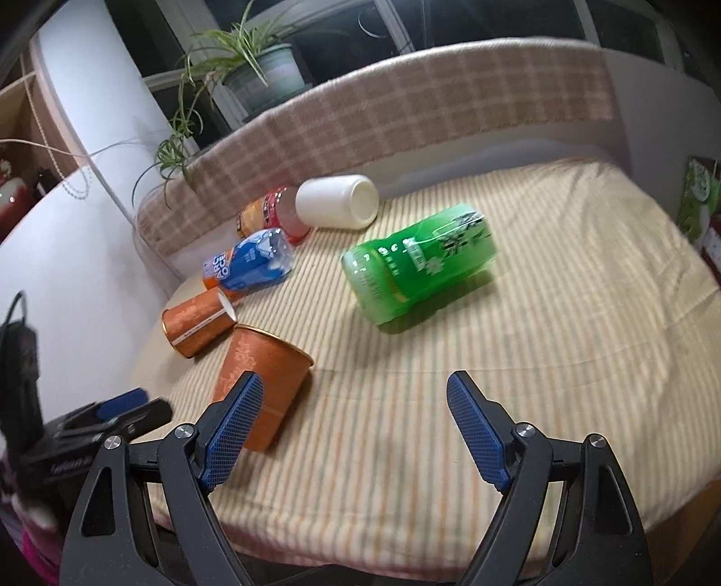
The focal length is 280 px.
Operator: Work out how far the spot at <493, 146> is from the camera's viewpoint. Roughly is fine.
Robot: About 31 cm
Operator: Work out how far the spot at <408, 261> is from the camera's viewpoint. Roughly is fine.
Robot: About 19 cm
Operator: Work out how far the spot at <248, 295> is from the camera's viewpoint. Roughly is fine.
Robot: About 36 cm
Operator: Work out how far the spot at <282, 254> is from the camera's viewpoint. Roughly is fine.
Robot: About 33 cm
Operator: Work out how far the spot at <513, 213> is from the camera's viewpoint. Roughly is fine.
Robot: About 26 cm
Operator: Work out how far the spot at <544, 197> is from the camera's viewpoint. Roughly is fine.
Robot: About 25 cm
